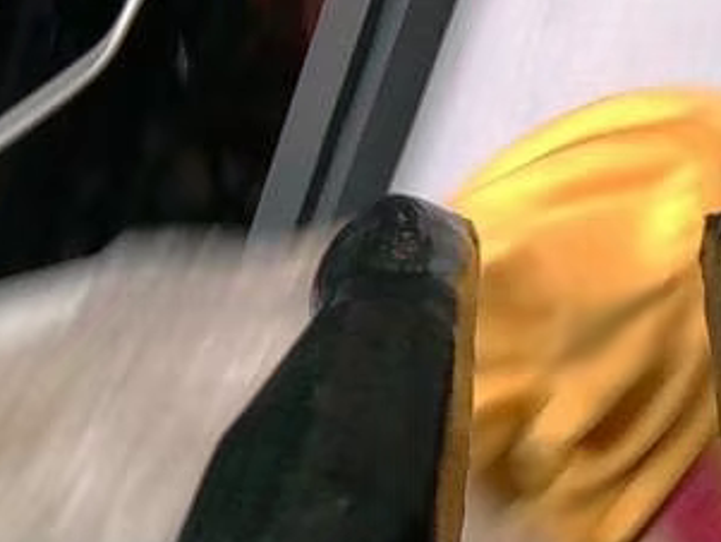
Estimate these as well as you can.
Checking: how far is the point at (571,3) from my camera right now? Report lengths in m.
Roughly 0.658 meters.
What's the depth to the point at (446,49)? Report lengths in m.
The point at (446,49) sits about 0.740 meters away.
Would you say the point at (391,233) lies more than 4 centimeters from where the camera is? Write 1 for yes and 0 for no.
1
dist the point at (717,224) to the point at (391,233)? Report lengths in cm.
My estimate is 3.3 centimeters.
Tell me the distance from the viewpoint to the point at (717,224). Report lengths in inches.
The camera is 3.7 inches from the point at (717,224).
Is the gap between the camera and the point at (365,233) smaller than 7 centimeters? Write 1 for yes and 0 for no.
0
